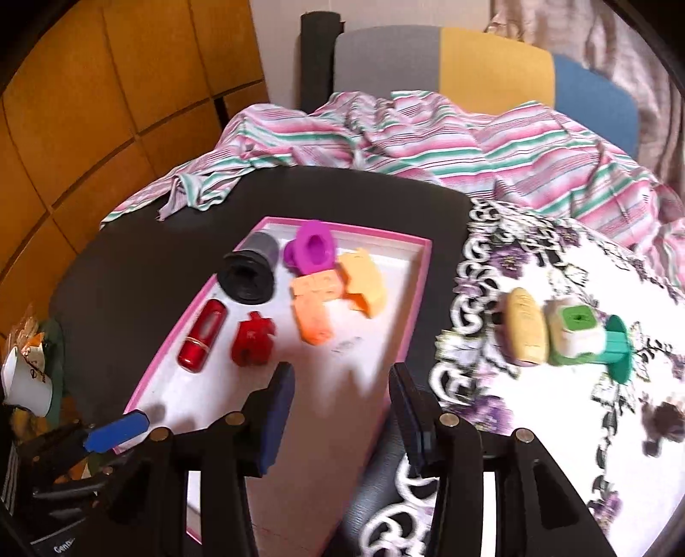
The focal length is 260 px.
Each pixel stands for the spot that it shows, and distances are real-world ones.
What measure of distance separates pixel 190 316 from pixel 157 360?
5.4 centimetres

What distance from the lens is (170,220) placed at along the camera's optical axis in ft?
1.333

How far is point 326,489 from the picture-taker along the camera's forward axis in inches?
5.58

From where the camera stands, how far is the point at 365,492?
0.472 feet

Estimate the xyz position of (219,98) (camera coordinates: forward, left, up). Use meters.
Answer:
(0.787, 0.516, 0.852)

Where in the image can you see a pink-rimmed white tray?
[410, 308]

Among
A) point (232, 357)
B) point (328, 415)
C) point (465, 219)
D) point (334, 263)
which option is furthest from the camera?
point (465, 219)

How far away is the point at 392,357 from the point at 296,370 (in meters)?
0.076

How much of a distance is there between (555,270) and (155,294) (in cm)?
50.3

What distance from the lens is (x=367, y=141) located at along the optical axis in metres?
0.541

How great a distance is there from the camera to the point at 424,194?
1.129 ft

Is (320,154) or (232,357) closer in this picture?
(232,357)

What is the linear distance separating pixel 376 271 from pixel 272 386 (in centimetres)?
14.7

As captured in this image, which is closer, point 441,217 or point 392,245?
point 392,245

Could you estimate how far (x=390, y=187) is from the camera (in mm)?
364

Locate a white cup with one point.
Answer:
[25, 385]

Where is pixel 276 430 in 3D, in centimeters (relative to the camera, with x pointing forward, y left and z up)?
(8.0, 2.2, -4.5)

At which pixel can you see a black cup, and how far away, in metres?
[247, 277], 0.231 metres

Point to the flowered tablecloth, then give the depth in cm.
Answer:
[492,411], 15.9 cm

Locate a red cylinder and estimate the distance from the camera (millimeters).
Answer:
[200,341], 202 millimeters

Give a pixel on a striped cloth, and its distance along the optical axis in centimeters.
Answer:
(427, 142), 46.6 centimeters

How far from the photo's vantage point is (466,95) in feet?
1.812

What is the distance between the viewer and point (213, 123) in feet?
2.733
